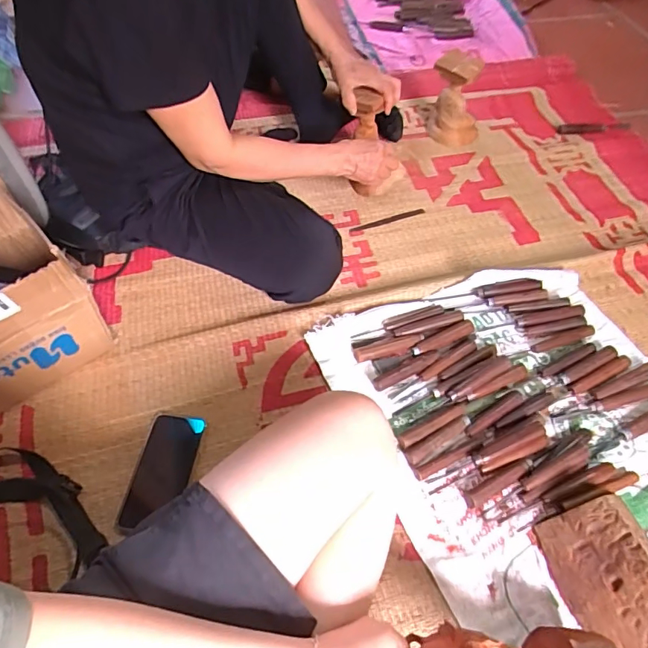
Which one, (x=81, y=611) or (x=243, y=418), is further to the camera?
(x=243, y=418)

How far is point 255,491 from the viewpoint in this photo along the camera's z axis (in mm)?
460

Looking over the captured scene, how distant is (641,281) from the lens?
2.805 feet

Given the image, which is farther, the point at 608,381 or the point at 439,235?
the point at 439,235

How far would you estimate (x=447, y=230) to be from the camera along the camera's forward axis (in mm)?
927

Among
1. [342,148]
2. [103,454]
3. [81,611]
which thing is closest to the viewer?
[81,611]

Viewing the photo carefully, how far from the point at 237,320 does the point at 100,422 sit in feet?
0.826

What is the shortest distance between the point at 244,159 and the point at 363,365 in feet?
1.242

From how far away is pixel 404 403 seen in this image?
70.6 cm

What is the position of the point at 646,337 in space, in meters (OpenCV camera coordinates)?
(0.528, 0.021, 0.771)

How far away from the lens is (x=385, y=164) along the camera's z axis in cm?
85.6

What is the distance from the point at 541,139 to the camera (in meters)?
1.115

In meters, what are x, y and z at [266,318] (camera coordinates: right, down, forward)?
(-0.094, -0.009, 0.766)

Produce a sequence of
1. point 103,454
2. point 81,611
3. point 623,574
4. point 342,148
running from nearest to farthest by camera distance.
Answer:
point 81,611
point 623,574
point 103,454
point 342,148

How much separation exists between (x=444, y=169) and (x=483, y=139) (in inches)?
6.40

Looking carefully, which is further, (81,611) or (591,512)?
(591,512)

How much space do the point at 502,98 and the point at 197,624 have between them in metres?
1.298

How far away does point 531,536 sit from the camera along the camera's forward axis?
0.593 metres

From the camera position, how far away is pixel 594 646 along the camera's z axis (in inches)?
18.38

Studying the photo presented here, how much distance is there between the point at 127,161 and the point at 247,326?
1.018ft

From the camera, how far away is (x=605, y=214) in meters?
0.952

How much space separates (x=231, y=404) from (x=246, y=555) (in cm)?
30.8

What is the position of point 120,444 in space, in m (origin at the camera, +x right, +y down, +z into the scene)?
(-0.287, 0.169, 0.663)
